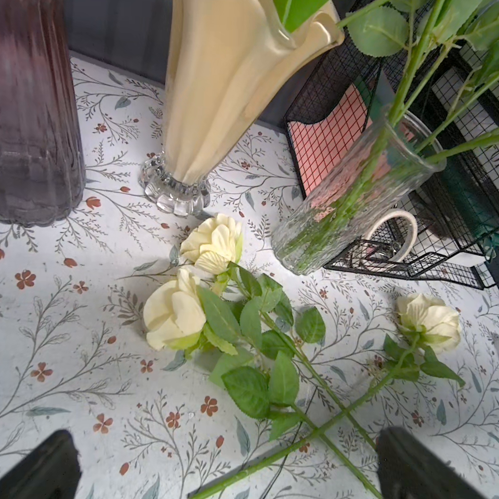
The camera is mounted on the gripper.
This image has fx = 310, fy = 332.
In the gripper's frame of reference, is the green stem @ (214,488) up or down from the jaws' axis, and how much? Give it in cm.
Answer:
17.9 cm down
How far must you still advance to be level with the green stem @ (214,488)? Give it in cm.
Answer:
~8.9 cm
